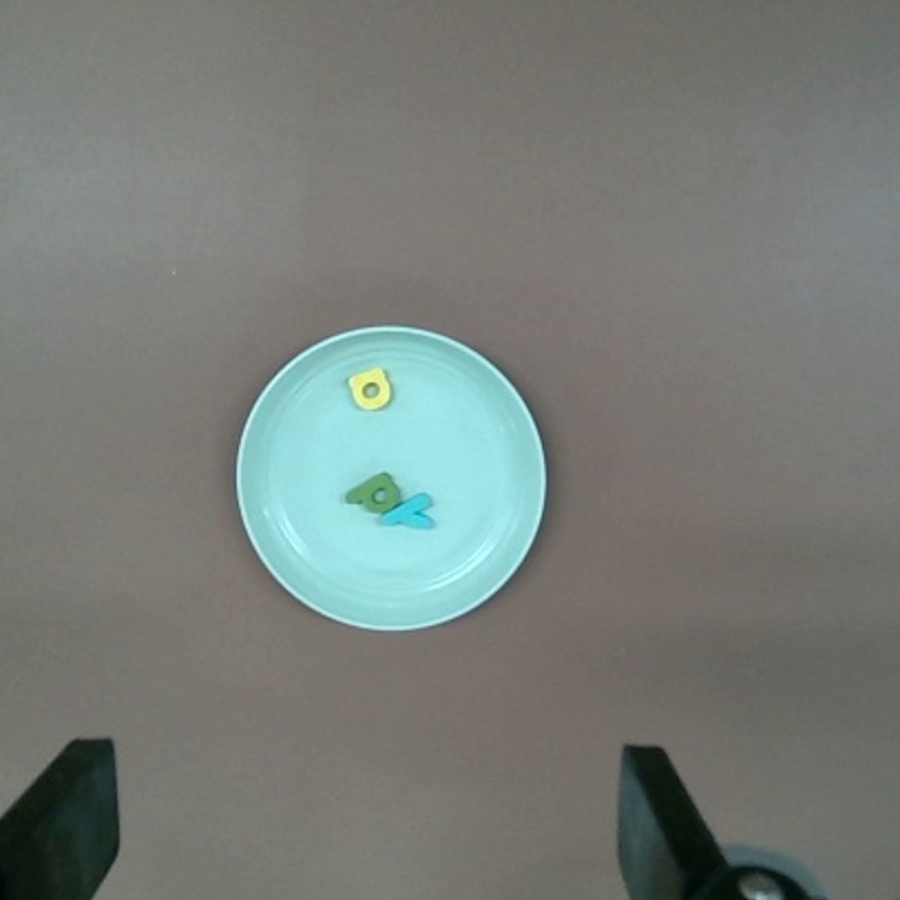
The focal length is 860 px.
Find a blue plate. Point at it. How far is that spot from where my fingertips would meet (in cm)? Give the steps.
Where the fingertips would meet: at (375, 764), depth ≈ 16.4 cm
Blue plate: at (454, 436), depth ≈ 56.4 cm
Ahead = object depth − fingertip depth = 56.4 − 16.4 = 40.0 cm
Right of the fingertips ≈ 2.5 cm
Down from the fingertips ≈ -7.0 cm
Total distance = √(ahead² + right² + down²) = √(40.0² + 2.5² + (-7.0)²) = 40.7 cm
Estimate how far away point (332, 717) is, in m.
0.60
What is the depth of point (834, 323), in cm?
55.1
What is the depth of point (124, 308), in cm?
56.2
